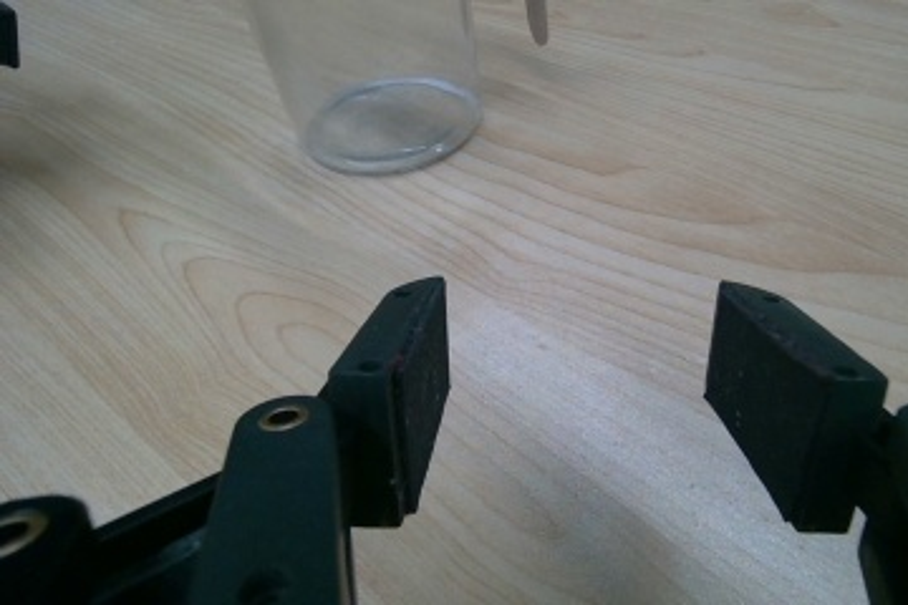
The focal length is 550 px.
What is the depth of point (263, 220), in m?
0.200
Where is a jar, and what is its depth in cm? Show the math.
Position in the image: (372, 86)
Edges: (278, 88), (477, 88)
Span in the image = 477 - 278 = 199 px
Actual span: about 7.0 cm
Distance = focal length * actual span / span in the image = 550 * 7.0 / 199 = 19.3 cm
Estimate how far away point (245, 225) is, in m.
0.199
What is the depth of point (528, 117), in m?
0.236
